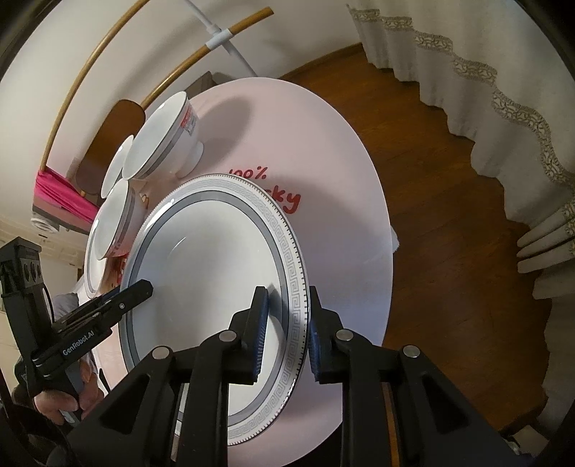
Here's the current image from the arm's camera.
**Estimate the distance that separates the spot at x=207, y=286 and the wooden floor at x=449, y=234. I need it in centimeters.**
79.7 cm.

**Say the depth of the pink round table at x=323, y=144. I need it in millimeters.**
159 mm.

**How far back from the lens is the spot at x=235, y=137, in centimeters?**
21.3 cm.

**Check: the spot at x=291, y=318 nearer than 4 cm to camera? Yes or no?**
No.

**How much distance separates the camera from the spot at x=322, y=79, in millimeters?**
1092 mm.

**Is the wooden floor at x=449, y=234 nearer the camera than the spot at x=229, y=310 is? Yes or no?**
No.

